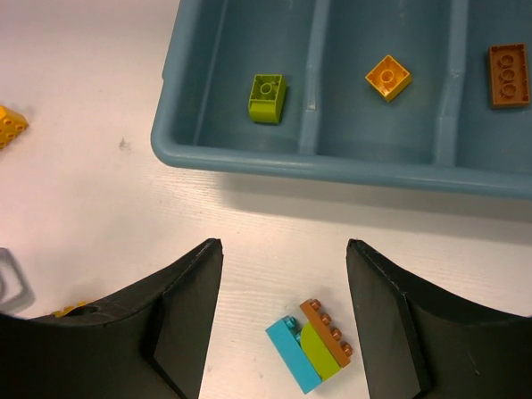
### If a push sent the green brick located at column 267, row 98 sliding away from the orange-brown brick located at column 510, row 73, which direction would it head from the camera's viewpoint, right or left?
Left.

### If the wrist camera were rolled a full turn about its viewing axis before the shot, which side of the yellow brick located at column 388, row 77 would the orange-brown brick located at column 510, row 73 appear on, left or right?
Right.

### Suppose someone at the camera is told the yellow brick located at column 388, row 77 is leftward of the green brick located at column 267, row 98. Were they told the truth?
No.

